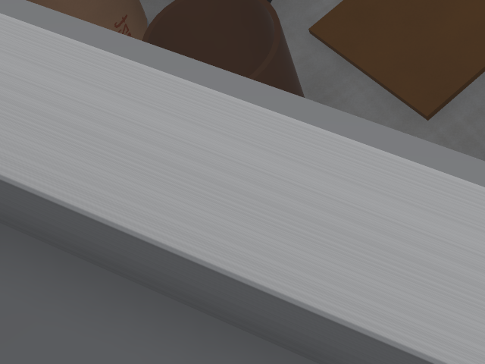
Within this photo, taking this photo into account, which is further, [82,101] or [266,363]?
[266,363]

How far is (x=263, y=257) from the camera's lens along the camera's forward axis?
0.684 m

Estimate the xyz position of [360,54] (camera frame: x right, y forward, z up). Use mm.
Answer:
(64, 855, 69)

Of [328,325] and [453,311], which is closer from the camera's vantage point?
[453,311]

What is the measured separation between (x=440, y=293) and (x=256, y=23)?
0.219 meters

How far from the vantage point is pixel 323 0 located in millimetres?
889

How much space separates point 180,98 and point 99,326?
8.90 inches

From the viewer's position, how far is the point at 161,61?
1.948 ft

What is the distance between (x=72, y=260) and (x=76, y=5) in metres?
0.133

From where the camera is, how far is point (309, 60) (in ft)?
2.842

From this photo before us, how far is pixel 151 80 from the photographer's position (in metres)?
0.602

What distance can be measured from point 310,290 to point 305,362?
80 millimetres

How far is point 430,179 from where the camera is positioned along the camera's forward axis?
544 mm

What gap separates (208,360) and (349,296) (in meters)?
0.126

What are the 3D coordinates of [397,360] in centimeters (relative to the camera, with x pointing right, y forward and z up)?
(6.9, 69.5, -7.9)

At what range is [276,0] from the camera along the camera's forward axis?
89.7 cm

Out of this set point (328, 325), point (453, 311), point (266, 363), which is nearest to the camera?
point (453, 311)

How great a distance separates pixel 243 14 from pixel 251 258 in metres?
0.147

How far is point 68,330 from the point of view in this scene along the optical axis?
79.8 cm

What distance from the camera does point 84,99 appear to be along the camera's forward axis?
65.2 centimetres

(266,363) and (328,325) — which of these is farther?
(266,363)

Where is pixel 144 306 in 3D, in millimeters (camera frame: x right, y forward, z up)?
(-50, 795, -63)

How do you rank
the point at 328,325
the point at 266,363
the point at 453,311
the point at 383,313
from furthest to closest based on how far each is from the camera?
the point at 266,363 > the point at 328,325 > the point at 383,313 > the point at 453,311
